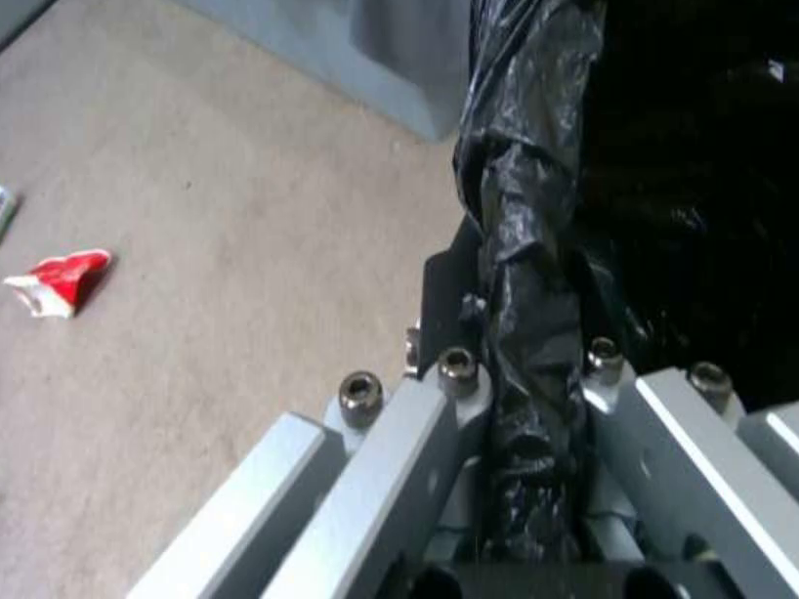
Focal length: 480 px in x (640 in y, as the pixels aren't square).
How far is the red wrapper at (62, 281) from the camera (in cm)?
74.5
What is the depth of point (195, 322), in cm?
64.1
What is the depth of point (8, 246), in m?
0.871
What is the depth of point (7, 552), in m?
0.574
